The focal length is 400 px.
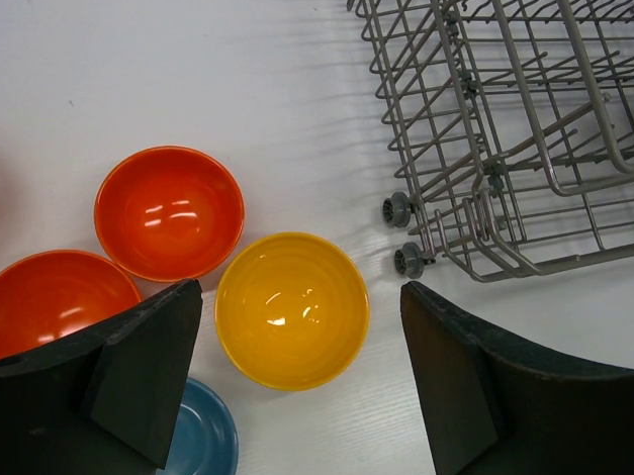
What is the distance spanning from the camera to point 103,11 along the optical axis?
39.0cm

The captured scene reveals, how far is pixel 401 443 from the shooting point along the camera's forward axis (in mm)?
352

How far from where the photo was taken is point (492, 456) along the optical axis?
0.07m

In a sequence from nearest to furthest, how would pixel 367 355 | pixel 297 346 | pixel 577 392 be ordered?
pixel 577 392 → pixel 297 346 → pixel 367 355

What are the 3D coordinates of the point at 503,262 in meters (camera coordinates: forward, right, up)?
(0.269, 0.127, -0.017)

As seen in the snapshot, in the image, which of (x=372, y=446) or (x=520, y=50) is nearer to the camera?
(x=372, y=446)

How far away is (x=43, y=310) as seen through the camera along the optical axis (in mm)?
288

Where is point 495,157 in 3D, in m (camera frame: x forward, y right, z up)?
(0.247, 0.112, 0.050)

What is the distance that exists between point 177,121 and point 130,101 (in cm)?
4.7

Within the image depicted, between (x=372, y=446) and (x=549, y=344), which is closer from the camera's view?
(x=372, y=446)

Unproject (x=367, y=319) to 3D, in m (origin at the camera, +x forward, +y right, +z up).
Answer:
(0.324, 0.041, -0.068)

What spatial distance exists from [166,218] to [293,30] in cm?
25.5

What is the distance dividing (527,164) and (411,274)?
0.19 meters

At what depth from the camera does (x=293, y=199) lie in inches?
15.19

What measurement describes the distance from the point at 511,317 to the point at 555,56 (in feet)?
1.07

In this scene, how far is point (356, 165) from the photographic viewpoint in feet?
1.35

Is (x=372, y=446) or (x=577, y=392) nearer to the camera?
(x=577, y=392)

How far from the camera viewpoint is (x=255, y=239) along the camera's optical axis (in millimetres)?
369

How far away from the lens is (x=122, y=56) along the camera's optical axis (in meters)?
0.38

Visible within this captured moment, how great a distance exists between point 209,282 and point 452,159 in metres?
0.28

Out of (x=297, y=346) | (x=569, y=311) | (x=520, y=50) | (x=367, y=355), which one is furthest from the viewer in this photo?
(x=520, y=50)

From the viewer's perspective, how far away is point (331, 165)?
404mm

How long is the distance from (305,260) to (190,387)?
134 millimetres
